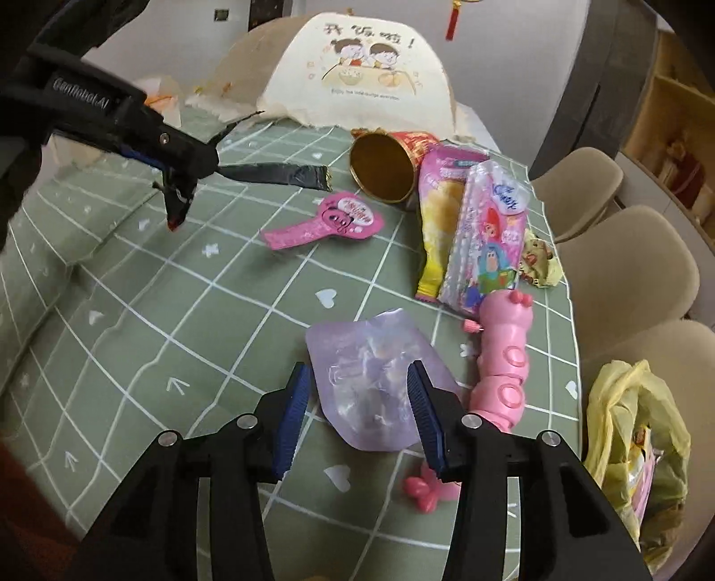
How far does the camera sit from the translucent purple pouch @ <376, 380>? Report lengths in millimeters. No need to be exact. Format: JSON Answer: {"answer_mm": 141}
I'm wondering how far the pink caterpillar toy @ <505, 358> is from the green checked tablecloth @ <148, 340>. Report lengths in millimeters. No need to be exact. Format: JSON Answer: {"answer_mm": 216}
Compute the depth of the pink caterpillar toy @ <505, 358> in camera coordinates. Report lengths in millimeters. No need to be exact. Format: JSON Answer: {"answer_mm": 138}
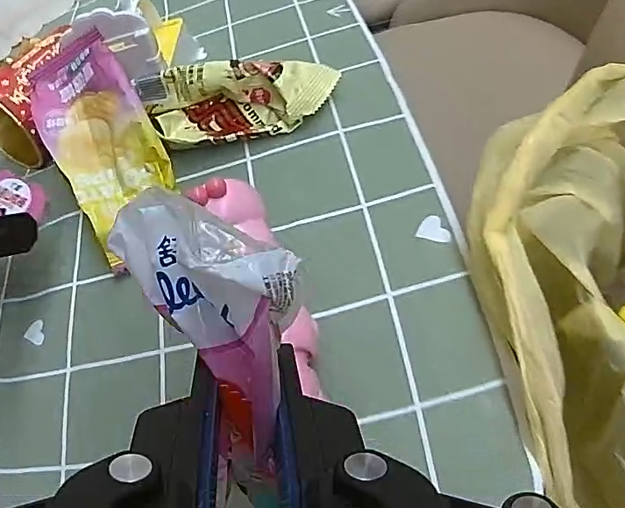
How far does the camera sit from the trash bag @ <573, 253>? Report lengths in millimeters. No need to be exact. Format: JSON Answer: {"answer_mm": 181}
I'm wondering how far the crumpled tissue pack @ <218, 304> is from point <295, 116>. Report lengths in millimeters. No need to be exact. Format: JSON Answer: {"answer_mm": 192}
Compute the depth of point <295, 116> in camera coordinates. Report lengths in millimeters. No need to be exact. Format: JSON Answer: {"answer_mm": 273}
